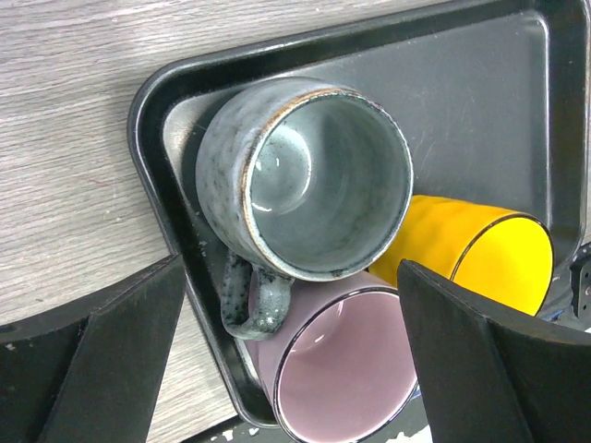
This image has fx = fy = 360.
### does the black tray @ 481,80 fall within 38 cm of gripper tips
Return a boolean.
true

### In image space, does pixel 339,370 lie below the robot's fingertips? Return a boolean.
true

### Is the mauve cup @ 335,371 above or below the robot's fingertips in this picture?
below

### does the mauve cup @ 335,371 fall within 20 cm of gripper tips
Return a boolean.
true

